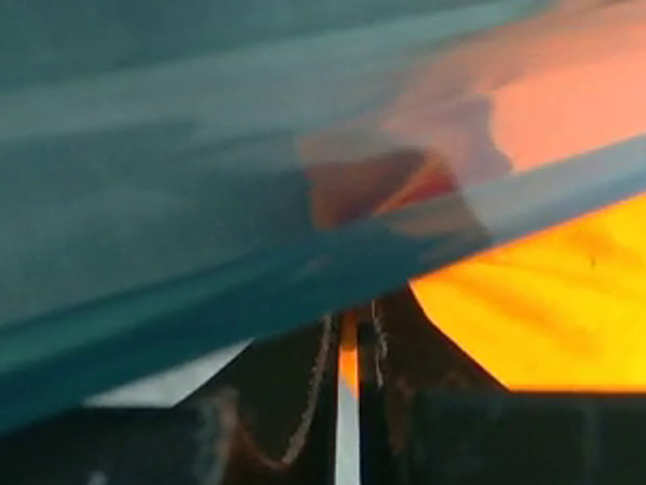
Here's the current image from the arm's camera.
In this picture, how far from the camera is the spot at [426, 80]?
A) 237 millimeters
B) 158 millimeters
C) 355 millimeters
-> B)
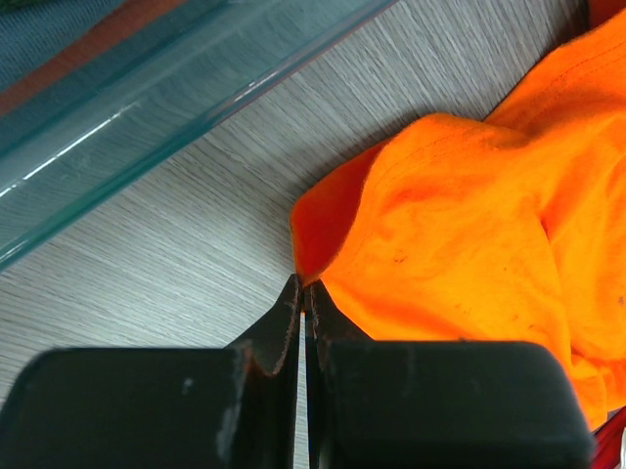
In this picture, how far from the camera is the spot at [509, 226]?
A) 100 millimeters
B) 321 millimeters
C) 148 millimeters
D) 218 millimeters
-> D)
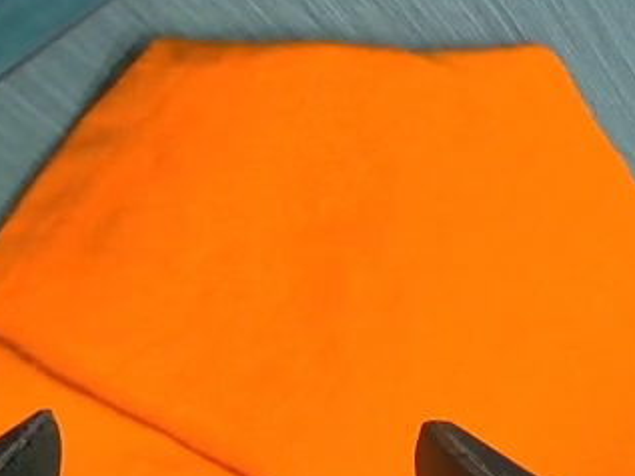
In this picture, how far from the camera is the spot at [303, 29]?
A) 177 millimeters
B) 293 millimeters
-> B)
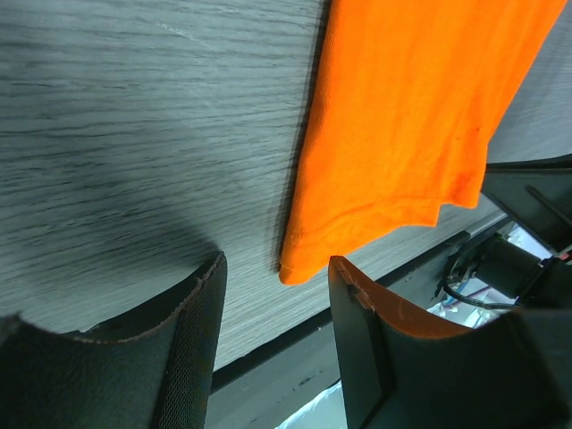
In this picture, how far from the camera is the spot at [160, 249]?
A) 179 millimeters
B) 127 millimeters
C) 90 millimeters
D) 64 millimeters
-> B)
